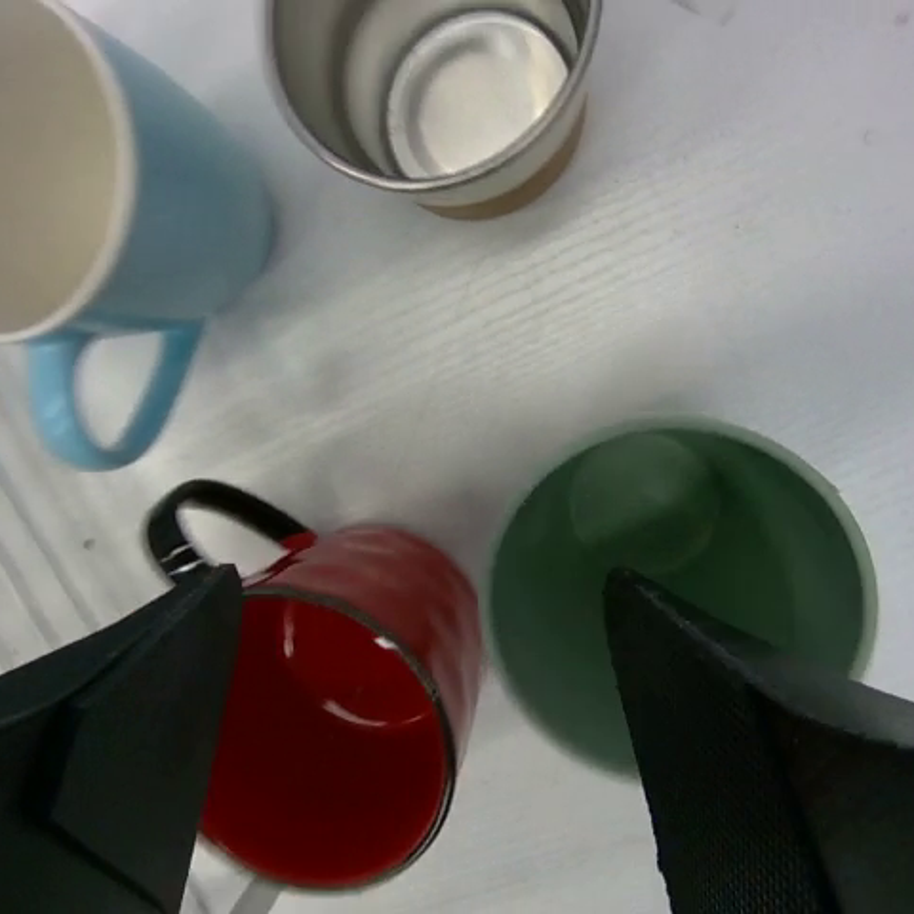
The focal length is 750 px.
how far till the fingertips are even with the light blue mug at 48,181
Answer in a sentence.

The forward distance from the fingertips along the approach axis to the light blue mug at 48,181 is 9.0 centimeters.

Which way is the light blue mug at 48,181 from the fingertips, left or right, and how far? Answer in a sentence.

Measured left/right from the fingertips, the light blue mug at 48,181 sits 9.2 centimeters to the left.

Ignoring left-right and up-down, how far ahead of the fingers along the gripper's pointing direction is the red mug at 334,724? Answer in a sentence.

The forward distance from the fingertips along the approach axis to the red mug at 334,724 is 2.1 centimeters.

Do we move right or left to line up with the red mug at 334,724? Answer in a sentence.

For alignment with the red mug at 334,724, the direction of travel is left.

how far left or right do the fingers have to go to be in line with the steel cup at 438,96
Answer in a sentence.

The left/right gap between the gripper fingers and the steel cup at 438,96 measures 0.6 centimeters to the right.

Looking at this photo, what's the depth of the steel cup at 438,96? Answer in a sentence.

The steel cup at 438,96 appears at a camera distance of 23.6 centimeters.

